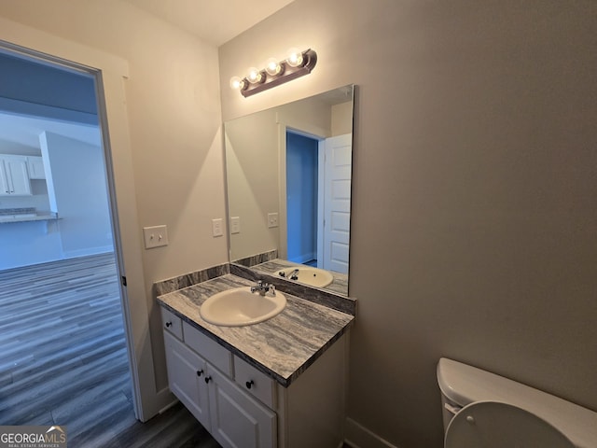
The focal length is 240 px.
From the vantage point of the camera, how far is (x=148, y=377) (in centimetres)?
148

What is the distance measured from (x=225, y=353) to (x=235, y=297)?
435 mm

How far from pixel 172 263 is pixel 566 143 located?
188 cm

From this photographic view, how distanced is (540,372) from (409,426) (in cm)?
63

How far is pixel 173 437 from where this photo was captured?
1.41 metres

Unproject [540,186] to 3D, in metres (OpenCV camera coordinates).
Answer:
(0.77, -0.12, 0.76)

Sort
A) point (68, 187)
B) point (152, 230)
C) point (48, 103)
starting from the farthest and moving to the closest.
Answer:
point (68, 187) → point (48, 103) → point (152, 230)

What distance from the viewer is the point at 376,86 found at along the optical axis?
105 centimetres

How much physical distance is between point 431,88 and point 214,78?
139cm

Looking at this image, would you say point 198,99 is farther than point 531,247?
Yes

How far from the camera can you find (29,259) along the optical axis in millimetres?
4762

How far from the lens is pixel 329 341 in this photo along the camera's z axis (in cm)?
102

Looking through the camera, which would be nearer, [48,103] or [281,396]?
[281,396]

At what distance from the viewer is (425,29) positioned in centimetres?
90

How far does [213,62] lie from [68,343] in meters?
2.81

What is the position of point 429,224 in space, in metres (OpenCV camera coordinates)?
(0.53, 0.00, 0.97)

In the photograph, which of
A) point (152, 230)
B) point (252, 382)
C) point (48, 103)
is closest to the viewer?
point (252, 382)

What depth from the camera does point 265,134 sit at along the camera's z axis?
1576 mm

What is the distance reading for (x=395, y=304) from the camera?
1.10 meters

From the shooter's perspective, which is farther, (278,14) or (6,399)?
(6,399)

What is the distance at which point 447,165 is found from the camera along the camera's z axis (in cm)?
91

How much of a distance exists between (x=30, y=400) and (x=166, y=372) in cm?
100

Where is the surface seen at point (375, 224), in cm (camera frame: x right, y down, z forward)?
(36, 0, 112)
